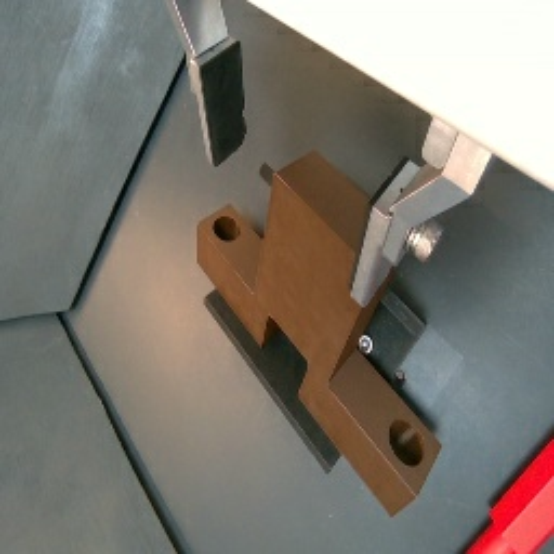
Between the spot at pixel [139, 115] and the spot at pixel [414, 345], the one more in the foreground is the spot at pixel [414, 345].
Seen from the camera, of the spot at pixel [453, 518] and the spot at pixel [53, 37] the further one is the spot at pixel [53, 37].
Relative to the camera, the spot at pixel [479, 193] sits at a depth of 204 mm.
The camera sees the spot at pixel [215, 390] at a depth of 278 mm.
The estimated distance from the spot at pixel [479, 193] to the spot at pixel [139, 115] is 282 mm.
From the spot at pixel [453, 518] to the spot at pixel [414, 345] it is 80 mm.
